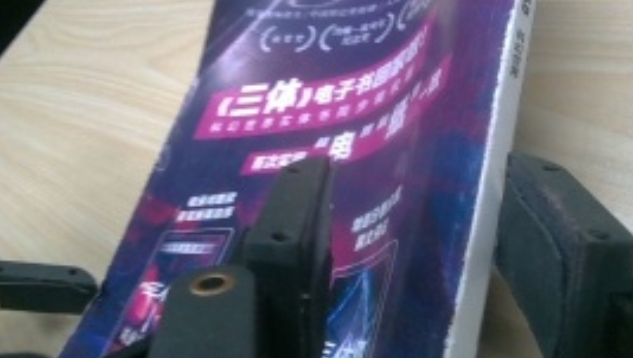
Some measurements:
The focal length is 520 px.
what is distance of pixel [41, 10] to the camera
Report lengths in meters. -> 0.525 meters.
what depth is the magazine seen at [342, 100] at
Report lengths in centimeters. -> 20.3 centimeters.
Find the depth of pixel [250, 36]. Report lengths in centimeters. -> 25.2 centimeters.
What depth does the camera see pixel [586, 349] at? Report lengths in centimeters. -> 7.0 centimeters.
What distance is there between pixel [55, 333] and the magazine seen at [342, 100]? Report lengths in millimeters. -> 168 millimeters.
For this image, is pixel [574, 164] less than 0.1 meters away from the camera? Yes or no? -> No.
